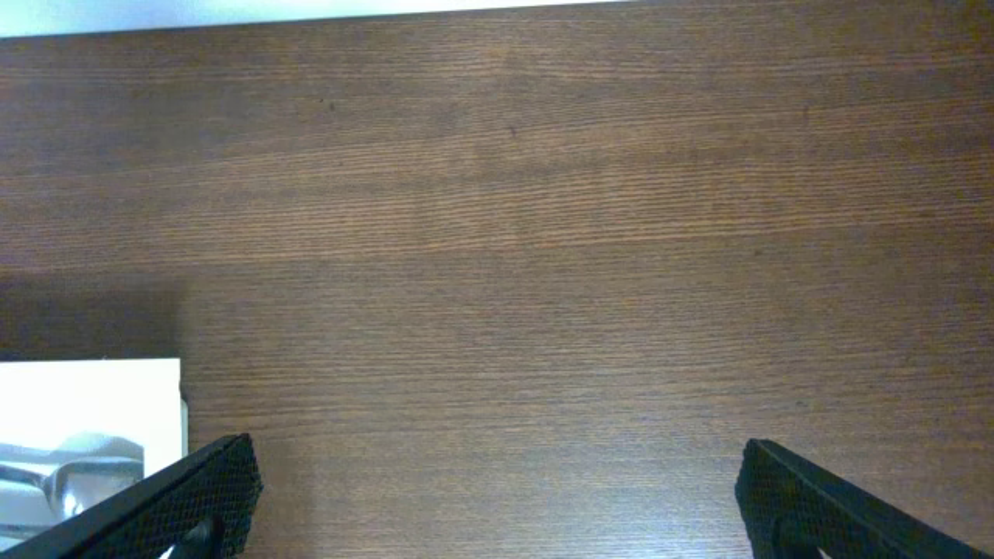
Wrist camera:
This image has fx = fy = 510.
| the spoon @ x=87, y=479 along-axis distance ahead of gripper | 14 cm |
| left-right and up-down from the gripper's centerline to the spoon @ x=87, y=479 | 23 cm to the left / 15 cm down |
